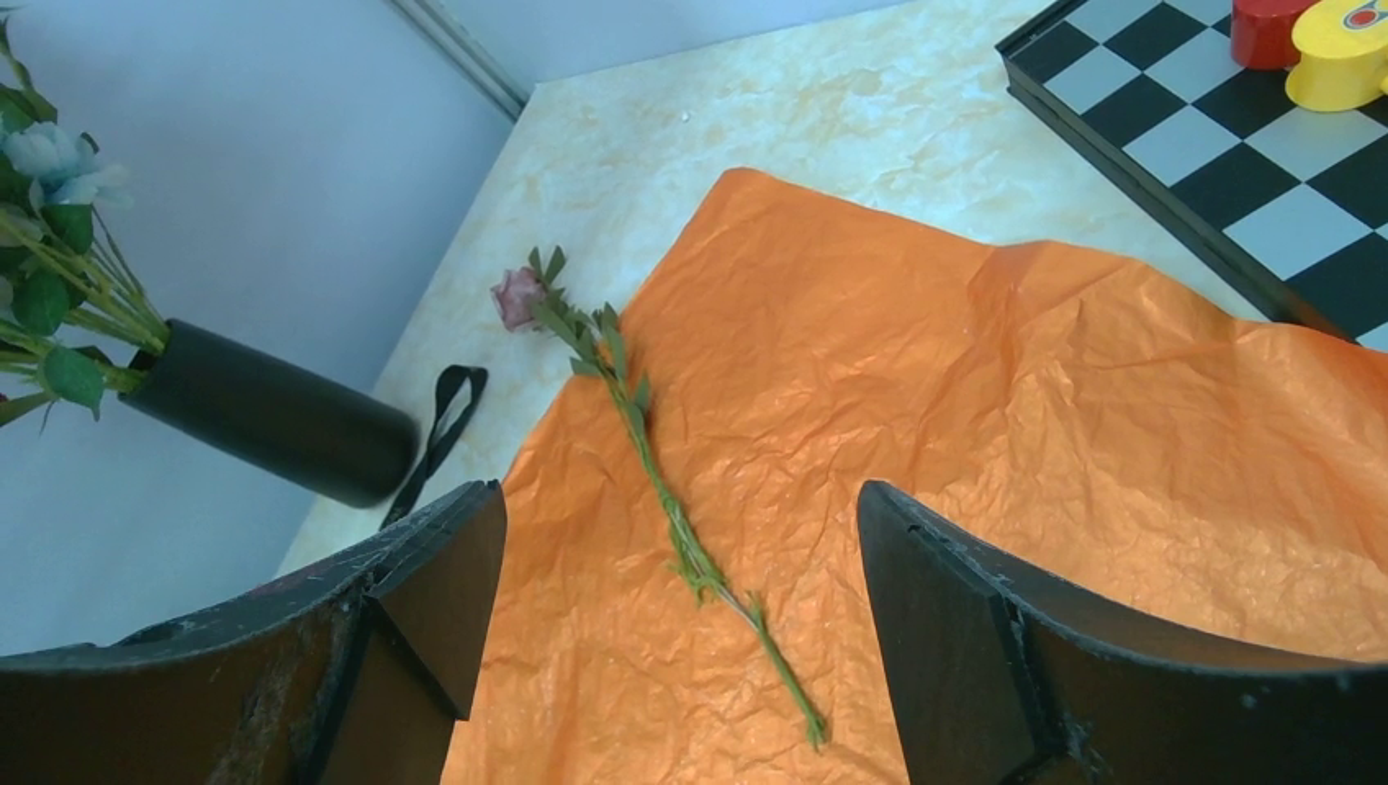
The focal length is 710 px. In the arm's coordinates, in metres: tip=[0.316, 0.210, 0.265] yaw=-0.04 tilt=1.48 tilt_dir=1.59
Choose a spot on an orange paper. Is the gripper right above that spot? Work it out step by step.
Orange paper: at (1140, 434)
Going straight down, the gripper lands at: (969, 694)
Gap right in the image: about 0.101 m
Gap up in the image: about 0.096 m
Image right, in the arm's axes = (cos(yaw), sin(yaw)) = (cos(-0.04), sin(-0.04)) = (0.999, -0.040)
Image up, in the arm's axes = (-sin(yaw), cos(yaw)) = (0.040, 0.999)
Move = gap right * image right + gap up * image up = 0.101 * (0.999, -0.040) + 0.096 * (0.040, 0.999) = (0.105, 0.092) m
Target = tip + move = (0.316, 0.210) + (0.105, 0.092) = (0.421, 0.302) m
Length of the move = sqrt(0.105^2 + 0.092^2) = 0.140 m
Lined up (within 0.02 m)? 0.140 >= 0.02, so no
